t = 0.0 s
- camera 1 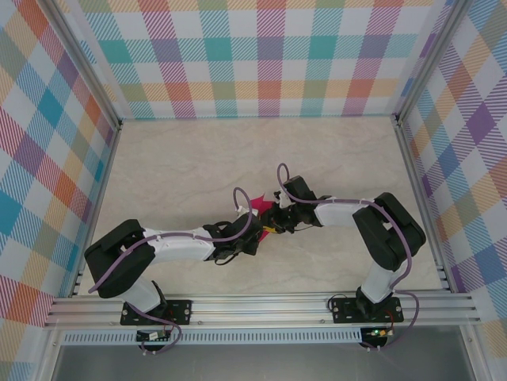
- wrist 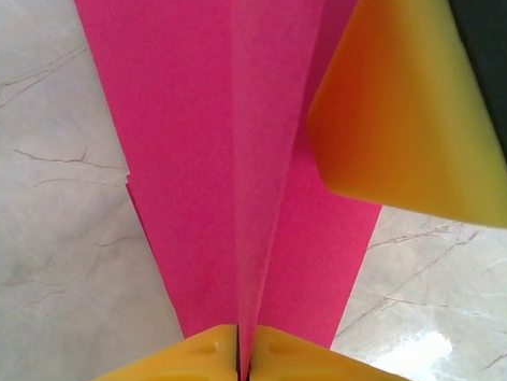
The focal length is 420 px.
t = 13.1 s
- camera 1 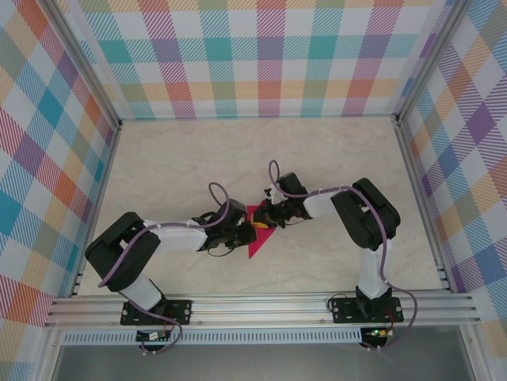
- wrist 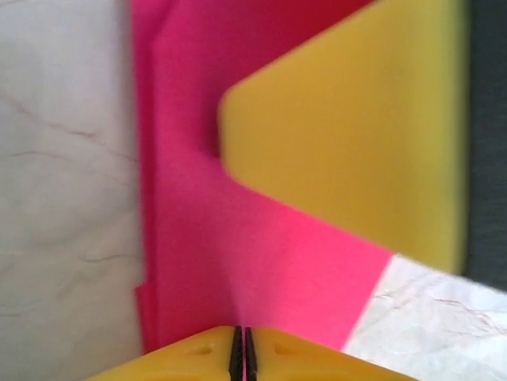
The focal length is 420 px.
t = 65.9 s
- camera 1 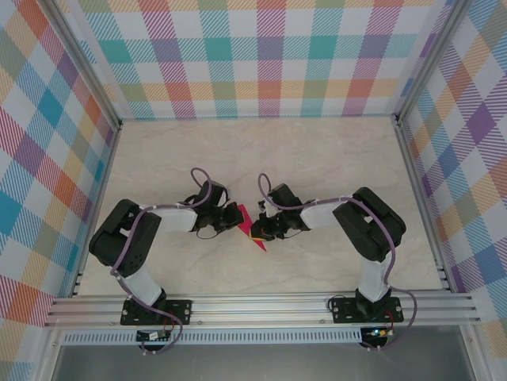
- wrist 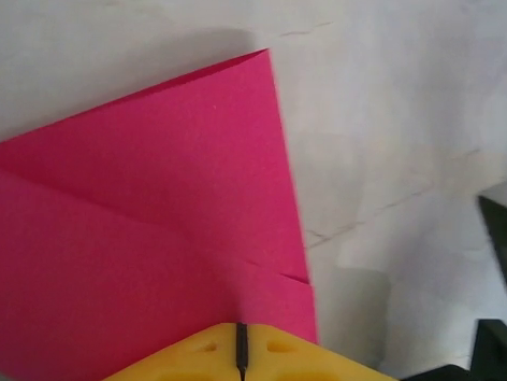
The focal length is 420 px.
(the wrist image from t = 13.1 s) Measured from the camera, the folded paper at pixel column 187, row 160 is eight centimetres away.
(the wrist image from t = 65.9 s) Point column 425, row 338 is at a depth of eighteen centimetres.
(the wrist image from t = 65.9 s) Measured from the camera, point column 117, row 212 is seven centimetres away.
